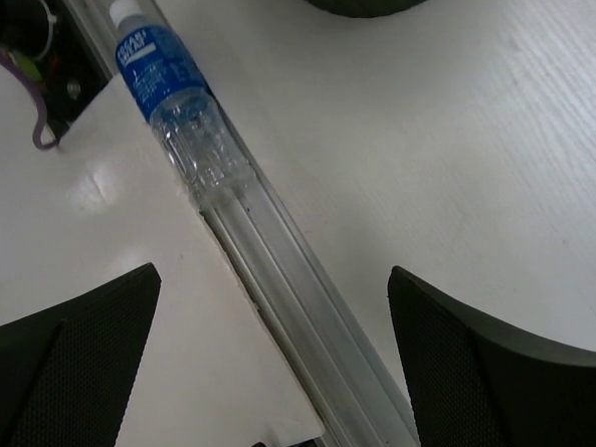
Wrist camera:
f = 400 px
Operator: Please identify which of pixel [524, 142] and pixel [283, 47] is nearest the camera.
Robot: pixel [524, 142]
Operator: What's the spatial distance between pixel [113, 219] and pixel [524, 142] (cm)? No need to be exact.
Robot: 39 centimeters
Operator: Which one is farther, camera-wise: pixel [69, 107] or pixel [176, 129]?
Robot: pixel [69, 107]
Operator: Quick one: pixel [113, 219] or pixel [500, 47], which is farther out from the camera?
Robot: pixel [113, 219]
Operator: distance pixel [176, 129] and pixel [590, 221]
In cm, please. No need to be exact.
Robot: 33 centimeters
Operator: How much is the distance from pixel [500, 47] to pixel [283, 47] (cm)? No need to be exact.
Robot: 16 centimeters
